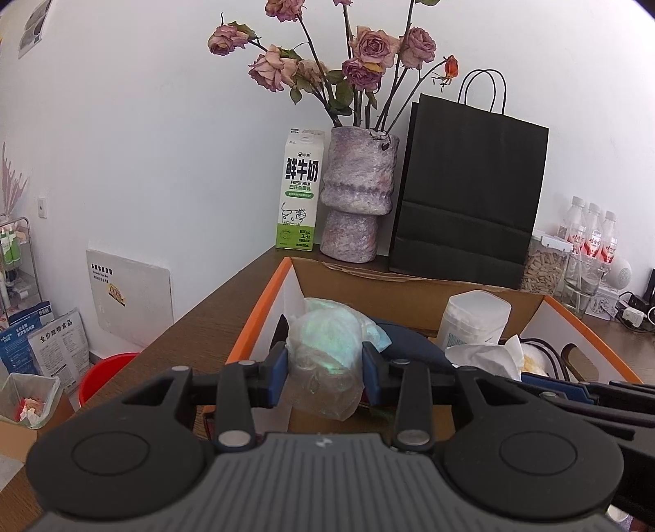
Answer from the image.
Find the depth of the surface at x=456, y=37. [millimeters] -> approximately 466 millimeters
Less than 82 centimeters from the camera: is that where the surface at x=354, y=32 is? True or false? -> true
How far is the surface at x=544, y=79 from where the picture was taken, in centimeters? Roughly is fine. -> approximately 45 centimeters
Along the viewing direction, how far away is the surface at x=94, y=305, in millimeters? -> approximately 948 millimeters
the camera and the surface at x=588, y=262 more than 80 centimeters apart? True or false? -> false
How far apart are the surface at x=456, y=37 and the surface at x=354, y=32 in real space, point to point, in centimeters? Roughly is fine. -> approximately 22 centimeters
